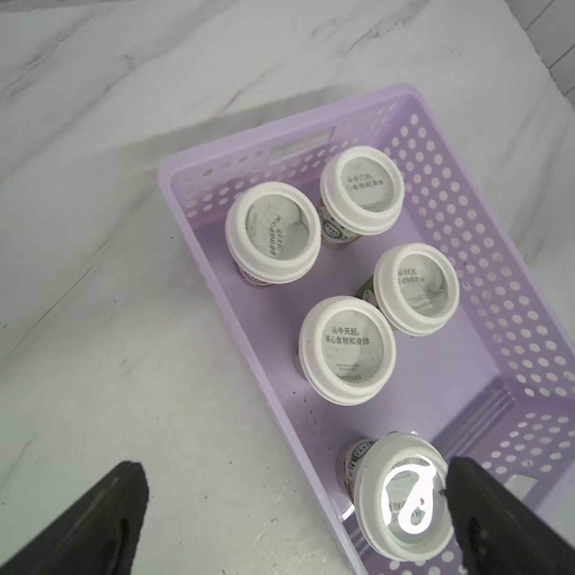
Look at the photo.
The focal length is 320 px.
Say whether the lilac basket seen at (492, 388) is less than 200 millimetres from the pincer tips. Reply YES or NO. NO
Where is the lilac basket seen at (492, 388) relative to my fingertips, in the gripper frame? 221 millimetres right, then 156 millimetres down, then 200 millimetres forward
